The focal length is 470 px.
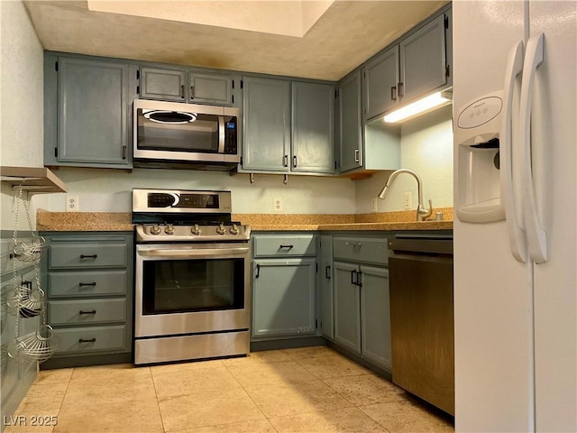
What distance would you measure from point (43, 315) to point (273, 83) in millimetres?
2315

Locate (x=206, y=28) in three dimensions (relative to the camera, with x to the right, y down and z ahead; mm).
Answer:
(-503, -1160, 2875)

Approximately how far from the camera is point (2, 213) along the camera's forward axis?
2.00 m

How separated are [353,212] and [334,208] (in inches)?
7.5

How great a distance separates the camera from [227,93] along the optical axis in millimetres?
3576

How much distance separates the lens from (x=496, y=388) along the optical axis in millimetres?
1314

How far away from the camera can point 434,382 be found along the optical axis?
2.06 metres

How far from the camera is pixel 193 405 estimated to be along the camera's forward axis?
89.0 inches

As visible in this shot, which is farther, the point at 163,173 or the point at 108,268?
the point at 163,173

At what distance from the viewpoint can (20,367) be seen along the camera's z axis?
228 centimetres

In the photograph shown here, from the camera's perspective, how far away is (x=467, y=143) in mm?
1420

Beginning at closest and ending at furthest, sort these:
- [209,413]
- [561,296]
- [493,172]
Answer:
[561,296] → [493,172] → [209,413]

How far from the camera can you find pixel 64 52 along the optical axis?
324cm

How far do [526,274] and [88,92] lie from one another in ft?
10.0

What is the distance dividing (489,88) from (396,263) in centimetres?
115

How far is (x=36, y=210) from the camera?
2.91 meters

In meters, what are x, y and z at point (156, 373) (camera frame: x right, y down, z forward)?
(-0.80, 0.94, 2.81)

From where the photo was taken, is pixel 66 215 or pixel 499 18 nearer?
pixel 499 18

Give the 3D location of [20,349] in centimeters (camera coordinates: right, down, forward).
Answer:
(-126, 62, 218)

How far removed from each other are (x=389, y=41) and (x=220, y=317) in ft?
7.04

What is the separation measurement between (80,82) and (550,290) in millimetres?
3183

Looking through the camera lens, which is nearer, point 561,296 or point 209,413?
point 561,296

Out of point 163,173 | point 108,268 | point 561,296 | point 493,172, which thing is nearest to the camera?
point 561,296
